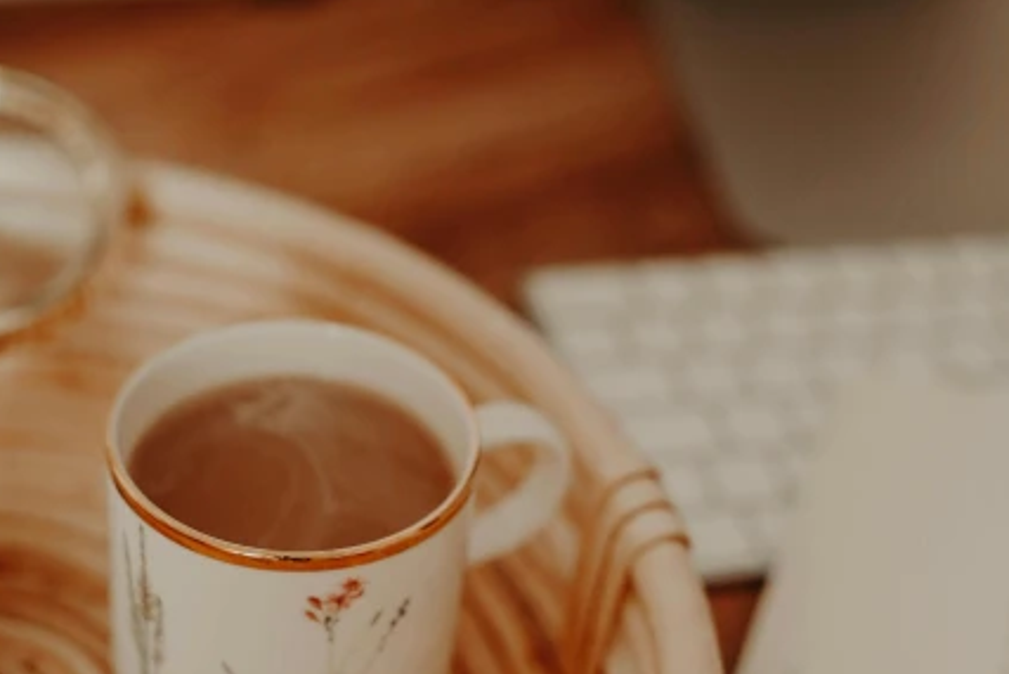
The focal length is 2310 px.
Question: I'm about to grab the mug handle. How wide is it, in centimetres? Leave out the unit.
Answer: 2.1

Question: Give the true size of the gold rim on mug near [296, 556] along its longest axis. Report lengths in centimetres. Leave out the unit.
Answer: 7.5

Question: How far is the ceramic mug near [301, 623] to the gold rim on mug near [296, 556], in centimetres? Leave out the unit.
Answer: 1.9

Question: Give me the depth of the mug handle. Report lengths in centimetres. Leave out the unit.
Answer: 55.2

